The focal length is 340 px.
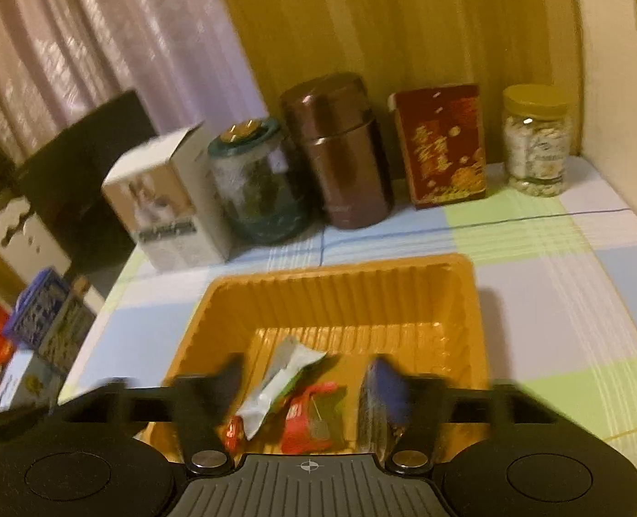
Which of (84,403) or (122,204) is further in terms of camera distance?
(122,204)

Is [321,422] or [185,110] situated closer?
[321,422]

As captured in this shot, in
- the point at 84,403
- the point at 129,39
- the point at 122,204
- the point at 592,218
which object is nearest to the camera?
the point at 84,403

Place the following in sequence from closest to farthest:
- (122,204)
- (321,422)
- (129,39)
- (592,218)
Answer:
(321,422) < (592,218) < (122,204) < (129,39)

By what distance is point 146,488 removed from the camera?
42 mm

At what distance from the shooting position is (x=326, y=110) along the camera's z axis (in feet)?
1.22

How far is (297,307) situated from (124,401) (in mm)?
284

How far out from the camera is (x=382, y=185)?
1.465ft

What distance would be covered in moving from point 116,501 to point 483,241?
16.51 inches

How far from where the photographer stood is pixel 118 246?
2.489 ft

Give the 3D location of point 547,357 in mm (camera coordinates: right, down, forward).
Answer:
(210, 87, 252)

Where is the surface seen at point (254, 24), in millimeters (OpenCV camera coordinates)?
(-85, -319, 380)

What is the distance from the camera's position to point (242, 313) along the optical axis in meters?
0.37

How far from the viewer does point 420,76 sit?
1.366 feet

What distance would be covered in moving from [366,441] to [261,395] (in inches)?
4.25

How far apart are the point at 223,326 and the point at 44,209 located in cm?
73.2

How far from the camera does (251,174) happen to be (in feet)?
1.37

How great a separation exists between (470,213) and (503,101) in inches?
7.60

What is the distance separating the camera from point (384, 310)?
32.8 cm

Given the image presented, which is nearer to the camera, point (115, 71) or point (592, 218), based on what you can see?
point (592, 218)

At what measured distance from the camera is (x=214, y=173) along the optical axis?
43.6 cm

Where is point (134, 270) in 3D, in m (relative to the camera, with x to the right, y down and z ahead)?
(-0.336, 0.018, 0.561)

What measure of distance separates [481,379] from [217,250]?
1.272ft
